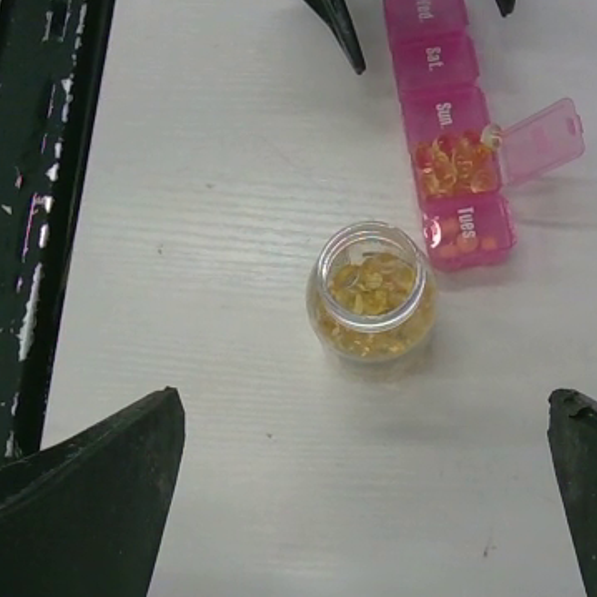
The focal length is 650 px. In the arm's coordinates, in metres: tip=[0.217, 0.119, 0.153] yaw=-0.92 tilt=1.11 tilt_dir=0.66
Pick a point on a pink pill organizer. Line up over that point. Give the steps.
Pink pill organizer: at (466, 160)
Going straight down, the gripper lands at: (370, 437)
Gap right in the picture ≈ 0.043 m
Gap up in the picture ≈ 0.123 m
Picture right, in the arm's axes = (cos(yaw), sin(yaw)) = (cos(-0.92), sin(-0.92)) = (0.606, -0.796)
Picture up, in the arm's axes = (-sin(yaw), cos(yaw)) = (0.796, 0.606)
Move = gap right * picture right + gap up * picture up = 0.043 * (0.606, -0.796) + 0.123 * (0.796, 0.606) = (0.124, 0.040) m
Goal = tip + move = (0.217, 0.119) + (0.124, 0.040) = (0.341, 0.159) m
Length of the move = sqrt(0.124^2 + 0.040^2) = 0.130 m
Already lined up (within 0.02 m)? 0.130 >= 0.02, so no
